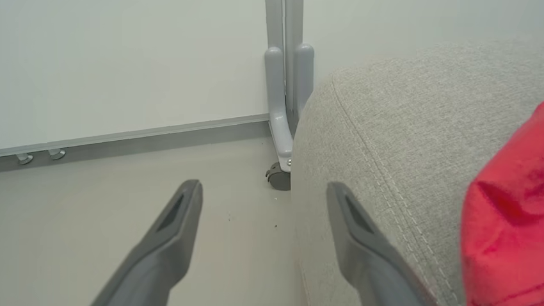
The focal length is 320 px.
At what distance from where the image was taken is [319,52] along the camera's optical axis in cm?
69.2

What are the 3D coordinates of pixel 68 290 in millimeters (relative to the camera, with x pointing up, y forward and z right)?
(-235, 501, -349)

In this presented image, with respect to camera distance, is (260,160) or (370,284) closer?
(370,284)

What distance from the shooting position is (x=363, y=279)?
8.0 cm

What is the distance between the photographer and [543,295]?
0.094 m

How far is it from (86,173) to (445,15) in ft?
2.916

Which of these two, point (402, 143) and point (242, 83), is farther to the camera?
point (242, 83)

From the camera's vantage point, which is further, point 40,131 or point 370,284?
point 40,131

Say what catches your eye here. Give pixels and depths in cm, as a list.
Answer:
- caster [280, 180]: 65.0 cm

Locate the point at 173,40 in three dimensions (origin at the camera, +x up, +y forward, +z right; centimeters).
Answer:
(22.7, 63.1, -19.9)

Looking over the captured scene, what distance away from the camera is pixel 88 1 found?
1.843 feet

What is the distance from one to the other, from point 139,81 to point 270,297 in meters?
0.509

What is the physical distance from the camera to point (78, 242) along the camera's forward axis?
1.900ft

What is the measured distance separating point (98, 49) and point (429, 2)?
677 mm

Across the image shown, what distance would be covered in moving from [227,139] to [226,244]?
0.322 metres

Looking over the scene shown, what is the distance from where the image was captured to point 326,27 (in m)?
0.663

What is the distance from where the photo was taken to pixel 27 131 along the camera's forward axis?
69.0 cm

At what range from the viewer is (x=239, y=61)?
2.226ft
